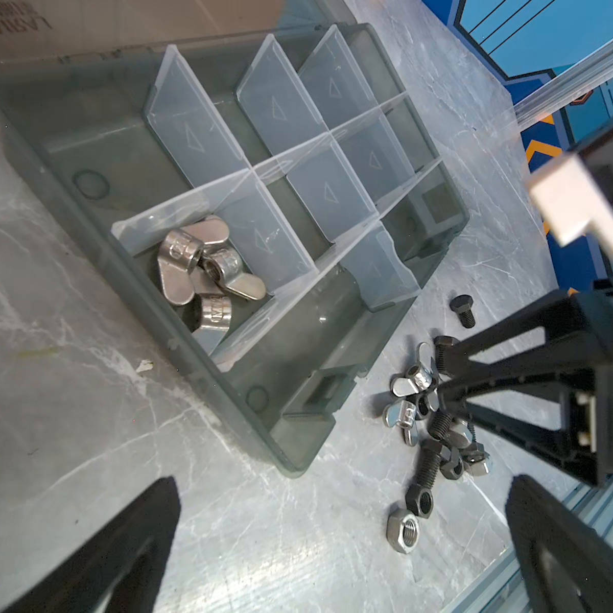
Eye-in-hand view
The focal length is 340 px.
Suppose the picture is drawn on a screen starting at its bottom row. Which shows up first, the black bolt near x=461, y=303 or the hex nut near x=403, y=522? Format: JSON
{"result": "the hex nut"}

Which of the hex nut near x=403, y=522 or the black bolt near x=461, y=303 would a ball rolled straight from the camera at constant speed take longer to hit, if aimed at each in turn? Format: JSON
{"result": "the black bolt"}

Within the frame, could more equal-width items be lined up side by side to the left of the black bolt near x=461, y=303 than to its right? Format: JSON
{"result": "yes"}

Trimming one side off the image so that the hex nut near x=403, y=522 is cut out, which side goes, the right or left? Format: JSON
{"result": "right"}

